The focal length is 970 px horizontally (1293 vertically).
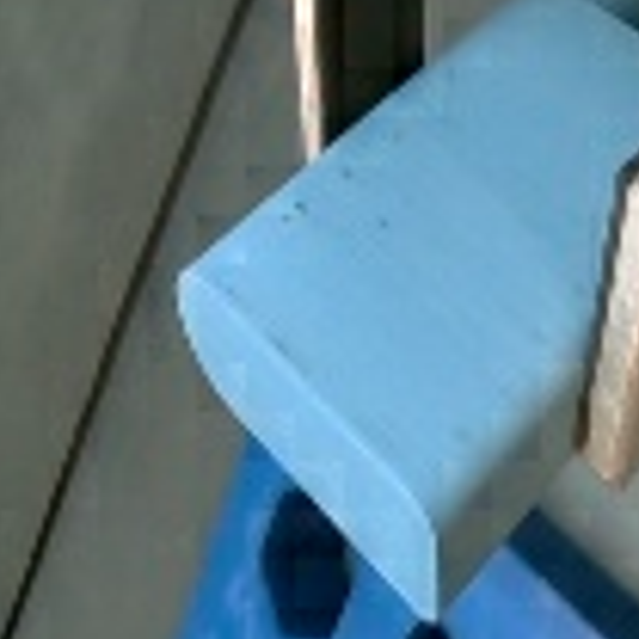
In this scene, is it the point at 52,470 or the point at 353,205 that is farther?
the point at 52,470

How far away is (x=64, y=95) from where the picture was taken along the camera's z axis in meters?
0.441

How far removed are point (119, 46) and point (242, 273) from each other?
0.313 meters

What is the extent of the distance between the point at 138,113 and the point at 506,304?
0.332 metres

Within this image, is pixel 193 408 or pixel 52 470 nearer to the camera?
pixel 193 408

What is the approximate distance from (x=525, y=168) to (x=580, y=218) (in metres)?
0.011

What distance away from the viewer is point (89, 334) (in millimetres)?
468

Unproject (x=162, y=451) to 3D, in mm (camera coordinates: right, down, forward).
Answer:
(-71, 46, 451)

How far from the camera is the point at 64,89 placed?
44.0 centimetres

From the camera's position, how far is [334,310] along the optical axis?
13.8cm

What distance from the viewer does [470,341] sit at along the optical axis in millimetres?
133

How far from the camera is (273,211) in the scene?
0.488 feet

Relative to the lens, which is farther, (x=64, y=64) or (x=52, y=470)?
(x=52, y=470)

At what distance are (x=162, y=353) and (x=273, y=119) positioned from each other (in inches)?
3.83

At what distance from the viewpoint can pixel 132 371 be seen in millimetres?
469

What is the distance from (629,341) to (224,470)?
320 mm

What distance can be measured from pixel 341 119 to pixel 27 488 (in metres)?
0.363

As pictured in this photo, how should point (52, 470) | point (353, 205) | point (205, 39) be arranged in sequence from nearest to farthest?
point (353, 205), point (205, 39), point (52, 470)

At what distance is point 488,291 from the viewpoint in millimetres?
137

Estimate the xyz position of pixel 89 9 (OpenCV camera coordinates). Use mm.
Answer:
(-96, -97, 432)

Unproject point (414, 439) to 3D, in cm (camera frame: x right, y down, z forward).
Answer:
(1.3, 1.2, 12.6)

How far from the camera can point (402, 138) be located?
0.154 metres

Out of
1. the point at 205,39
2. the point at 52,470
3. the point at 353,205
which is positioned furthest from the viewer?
the point at 52,470
